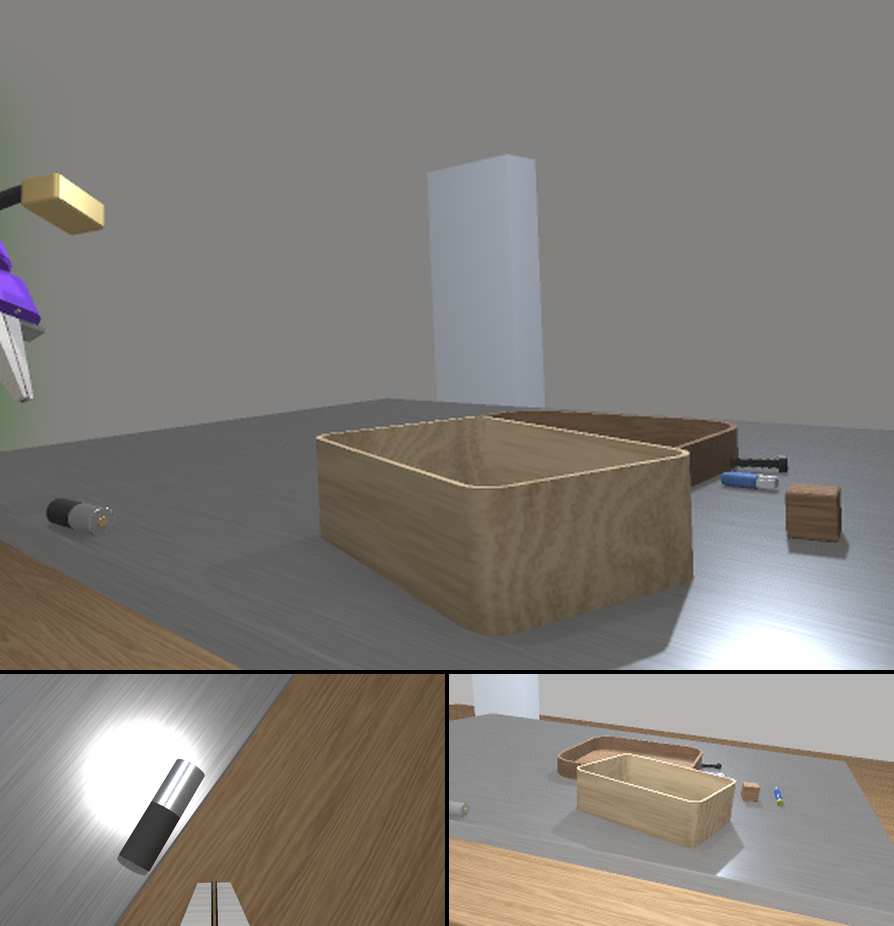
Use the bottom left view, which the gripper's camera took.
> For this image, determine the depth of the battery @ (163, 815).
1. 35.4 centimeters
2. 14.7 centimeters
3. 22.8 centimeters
3
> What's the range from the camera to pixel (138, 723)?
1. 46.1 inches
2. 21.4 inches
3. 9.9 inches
3
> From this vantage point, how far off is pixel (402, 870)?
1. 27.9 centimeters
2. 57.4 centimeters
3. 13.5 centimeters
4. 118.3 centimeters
4
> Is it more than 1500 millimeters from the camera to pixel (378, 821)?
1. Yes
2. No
2
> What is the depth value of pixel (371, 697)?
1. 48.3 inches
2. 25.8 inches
1
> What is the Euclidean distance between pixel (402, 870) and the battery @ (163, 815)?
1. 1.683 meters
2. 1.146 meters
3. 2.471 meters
2
